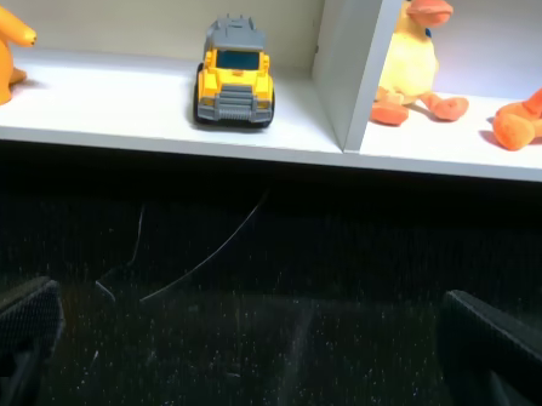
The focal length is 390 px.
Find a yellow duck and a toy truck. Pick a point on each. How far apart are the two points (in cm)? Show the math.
Yellow duck: at (410, 68), depth ~ 34.2 cm
Toy truck: at (234, 83), depth ~ 28.1 cm
Offset in the image plane ~ 15.8 cm
Depth offset = 34.2 - 28.1 = 6.1 cm
Distance = sqrt(offset in the image plane**2 + depth offset**2) = sqrt(15.8**2 + 6.1**2) = 16.9 cm
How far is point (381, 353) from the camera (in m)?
0.258
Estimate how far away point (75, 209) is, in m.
0.363
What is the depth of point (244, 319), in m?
0.274
